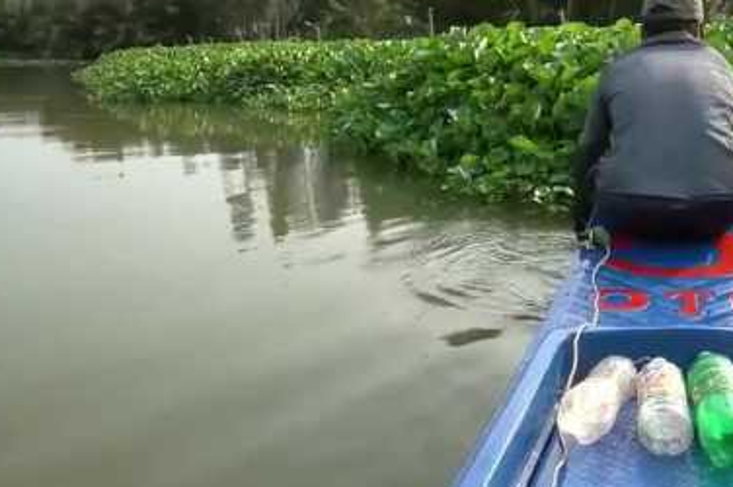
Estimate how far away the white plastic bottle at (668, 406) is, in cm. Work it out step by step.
Edges: (655, 357), (668, 457)
Real size ≈ 21.6 cm
Size in pixels = √((668 − 655)² + (457 − 357)²) = 101 px
Focal length ≈ 910 px
Depth = focal length × real size / size in pixels = 910 × 21.6 / 101 = 194.6 cm
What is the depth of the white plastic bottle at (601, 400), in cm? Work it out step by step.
Edges: (623, 356), (568, 442)
Real size ≈ 23.1 cm
Size in pixels = √((623 − 568)² + (442 − 356)²) = 102 px
Depth = focal length × real size / size in pixels = 910 × 23.1 / 102 = 206.1 cm
